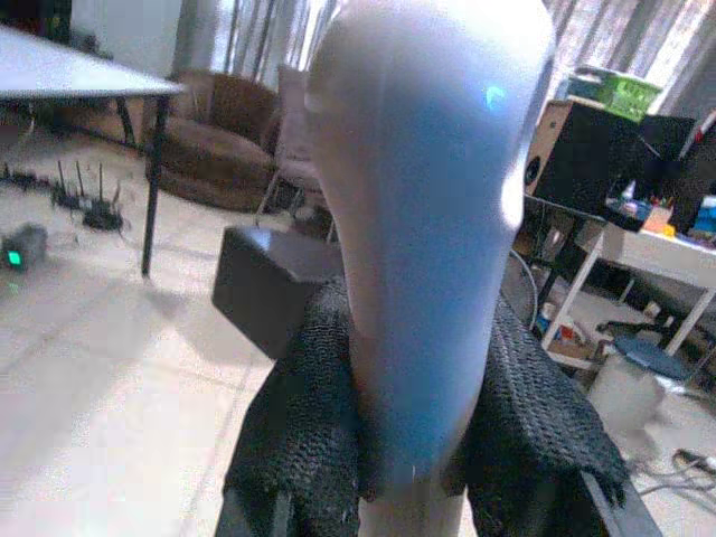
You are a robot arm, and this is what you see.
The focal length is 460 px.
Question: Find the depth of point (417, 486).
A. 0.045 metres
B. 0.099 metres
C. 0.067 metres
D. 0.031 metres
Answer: C

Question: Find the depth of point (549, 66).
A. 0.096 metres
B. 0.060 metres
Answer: B

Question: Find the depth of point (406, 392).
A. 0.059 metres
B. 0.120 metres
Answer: A

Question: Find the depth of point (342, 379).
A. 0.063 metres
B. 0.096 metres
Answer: A

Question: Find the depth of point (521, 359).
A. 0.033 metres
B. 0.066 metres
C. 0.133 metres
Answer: B

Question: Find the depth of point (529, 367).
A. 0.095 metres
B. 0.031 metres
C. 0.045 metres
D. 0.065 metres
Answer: D

